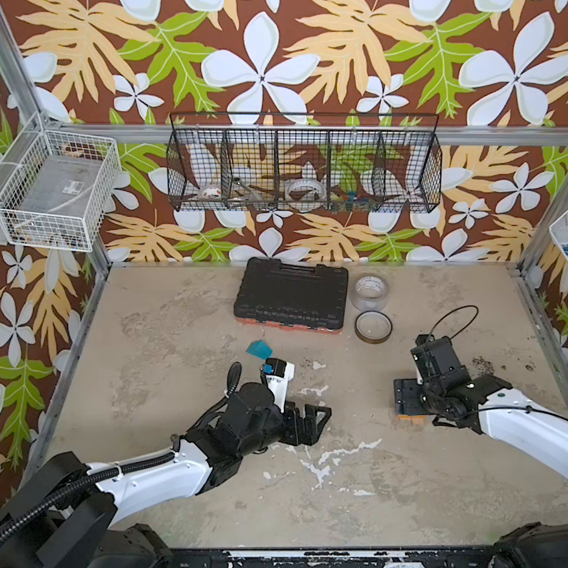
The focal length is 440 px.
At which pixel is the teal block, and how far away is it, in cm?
(258, 348), 103.1 cm
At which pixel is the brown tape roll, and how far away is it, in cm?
(372, 327), 109.3 cm
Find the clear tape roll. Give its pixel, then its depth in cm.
(370, 292), 116.4 cm
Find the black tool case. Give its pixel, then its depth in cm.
(309, 298), 108.7 cm
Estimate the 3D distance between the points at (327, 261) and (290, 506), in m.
0.683
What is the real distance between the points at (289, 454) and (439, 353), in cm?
38.2
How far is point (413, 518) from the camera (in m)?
0.822
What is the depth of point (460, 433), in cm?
92.8
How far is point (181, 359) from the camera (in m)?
1.038
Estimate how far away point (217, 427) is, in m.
0.681
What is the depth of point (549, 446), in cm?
51.9
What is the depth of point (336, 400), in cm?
96.8
